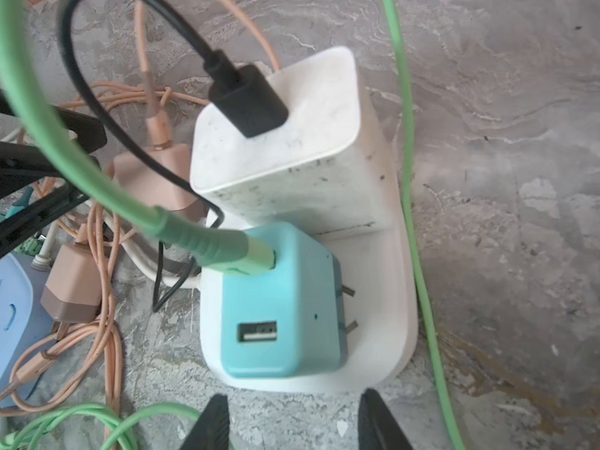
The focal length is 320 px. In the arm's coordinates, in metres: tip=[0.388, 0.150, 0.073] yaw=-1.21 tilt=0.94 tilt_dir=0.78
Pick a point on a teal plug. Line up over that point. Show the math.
Teal plug: at (276, 314)
Going straight down, the gripper lands at: (323, 398)
Offset right in the image ≈ 0.007 m, ignoring height (the point only appears left of the landing spot because of the viewpoint)
Offset up in the image ≈ 0.023 m
Image right, in the arm's axes = (cos(yaw), sin(yaw)) = (cos(-1.21), sin(-1.21)) = (0.353, -0.936)
Image up, in the arm's axes = (-sin(yaw), cos(yaw)) = (0.936, 0.353)
Move = offset right * image right + offset up * image up = 0.007 * (0.353, -0.936) + 0.023 * (0.936, 0.353) = (0.024, 0.002) m
Target = tip + move = (0.388, 0.150) + (0.024, 0.002) = (0.412, 0.152) m
Length of the move = sqrt(0.024^2 + 0.002^2) = 0.024 m
Lined up to begin with (within 0.02 m)? 0.024 >= 0.02, so no
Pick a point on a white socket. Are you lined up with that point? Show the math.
White socket: at (375, 293)
Going straight down, the gripper lands at: (323, 398)
Offset right in the image ≈ 0.023 m
Offset up in the image ≈ 0.034 m
Image right, in the arm's axes = (cos(yaw), sin(yaw)) = (cos(-1.21), sin(-1.21)) = (0.353, -0.936)
Image up, in the arm's axes = (-sin(yaw), cos(yaw)) = (0.936, 0.353)
Move = offset right * image right + offset up * image up = 0.023 * (0.353, -0.936) + 0.034 * (0.936, 0.353) = (0.040, -0.010) m
Target = tip + move = (0.388, 0.150) + (0.040, -0.010) = (0.428, 0.140) m
Length of the move = sqrt(0.040^2 + (-0.010)^2) = 0.041 m
Lined up (within 0.02 m)? 0.041 >= 0.02, so no
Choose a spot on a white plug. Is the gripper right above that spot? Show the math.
White plug: at (285, 143)
Going straight down, the gripper lands at: (323, 398)
Offset right in the image ≈ 0.017 m, ignoring height (the point only appears left of the landing spot because of the viewpoint)
Offset up in the image ≈ 0.063 m
Image right, in the arm's axes = (cos(yaw), sin(yaw)) = (cos(-1.21), sin(-1.21)) = (0.353, -0.936)
Image up, in the arm's axes = (-sin(yaw), cos(yaw)) = (0.936, 0.353)
Move = offset right * image right + offset up * image up = 0.017 * (0.353, -0.936) + 0.063 * (0.936, 0.353) = (0.065, 0.006) m
Target = tip + move = (0.388, 0.150) + (0.065, 0.006) = (0.453, 0.156) m
Length of the move = sqrt(0.065^2 + 0.006^2) = 0.065 m
Lined up (within 0.02 m)? 0.065 >= 0.02, so no
